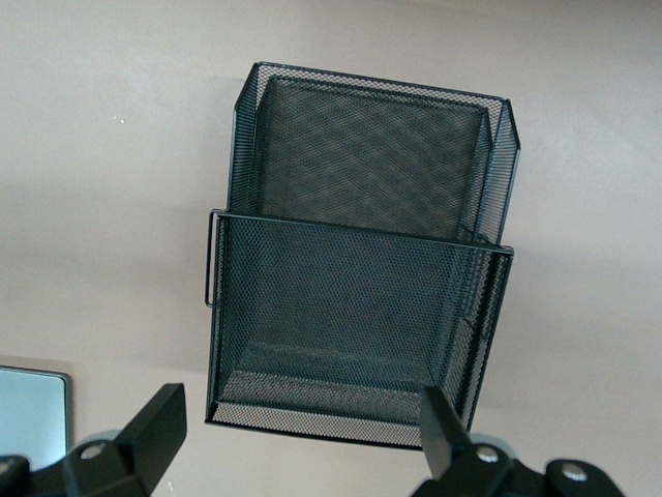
What is the depth value of the spot at 273,42?
Answer:
434 mm
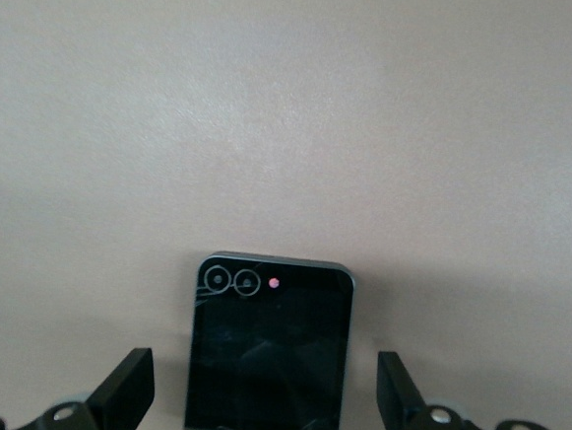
What is the depth value of the squarish black phone at 270,348?
Answer:
175 mm
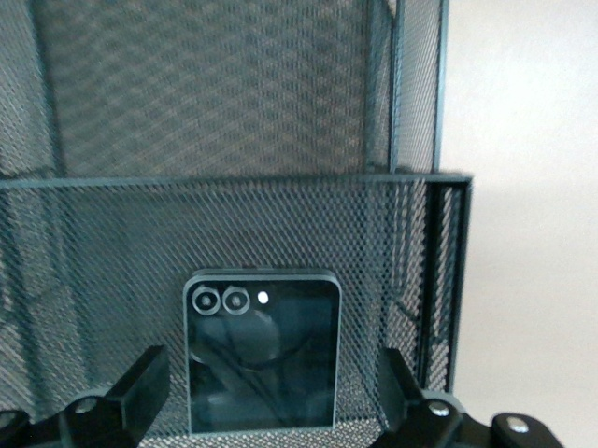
What is the depth value of the spot at 555,146?
Answer:
309 mm
